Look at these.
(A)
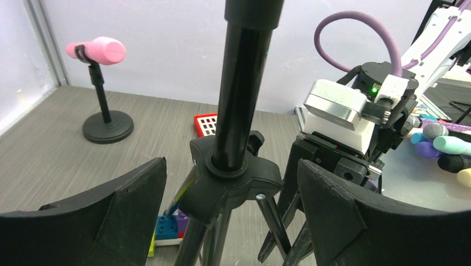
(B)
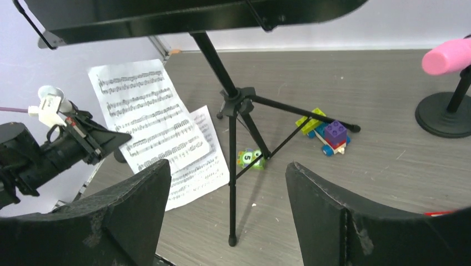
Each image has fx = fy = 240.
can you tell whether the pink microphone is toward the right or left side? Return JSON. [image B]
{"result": "right"}
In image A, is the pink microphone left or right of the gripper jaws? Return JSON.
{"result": "left"}
